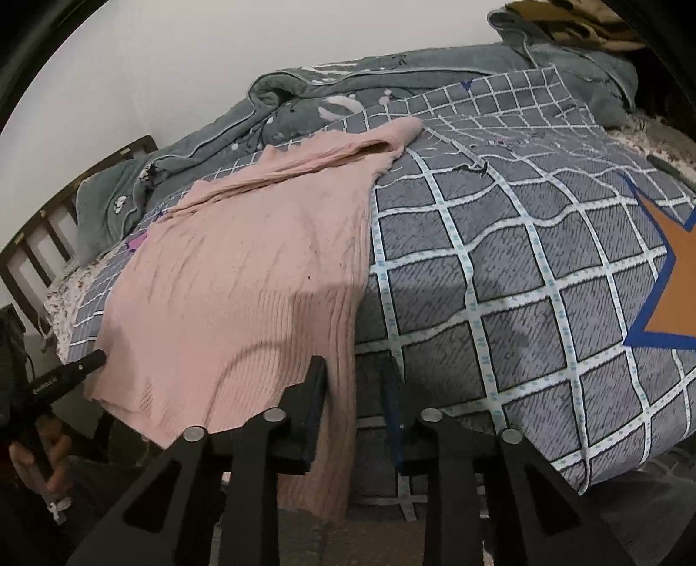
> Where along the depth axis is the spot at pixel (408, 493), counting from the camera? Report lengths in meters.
~0.09m
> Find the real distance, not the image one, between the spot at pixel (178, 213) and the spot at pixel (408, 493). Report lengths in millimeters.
~429mm
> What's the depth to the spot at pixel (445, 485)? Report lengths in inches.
~2in
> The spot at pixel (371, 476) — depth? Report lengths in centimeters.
~9cm
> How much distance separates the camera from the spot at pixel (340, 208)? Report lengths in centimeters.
~17cm
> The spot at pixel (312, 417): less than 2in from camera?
nope
